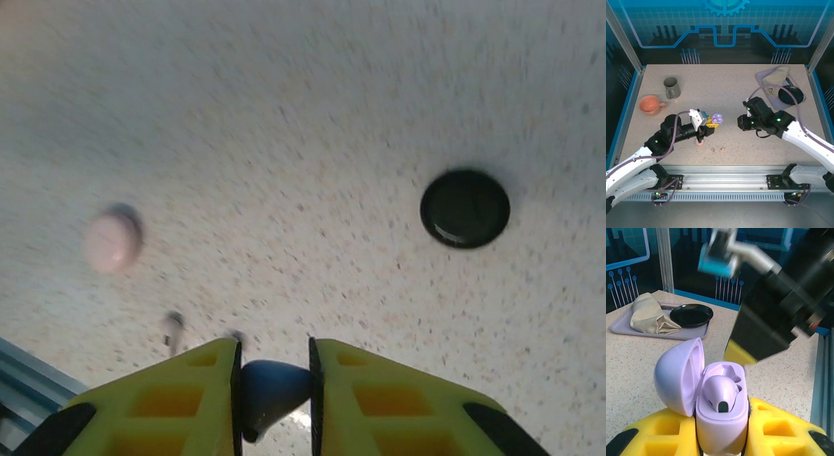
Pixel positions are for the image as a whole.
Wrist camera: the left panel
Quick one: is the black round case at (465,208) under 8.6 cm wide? yes
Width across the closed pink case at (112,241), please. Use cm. roughly 4.7 cm
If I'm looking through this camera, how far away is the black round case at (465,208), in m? roughly 0.239 m
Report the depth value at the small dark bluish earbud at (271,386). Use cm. roughly 8.6 cm
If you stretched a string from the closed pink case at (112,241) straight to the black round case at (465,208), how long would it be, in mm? roughly 257 mm
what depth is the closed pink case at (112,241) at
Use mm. roughly 328 mm
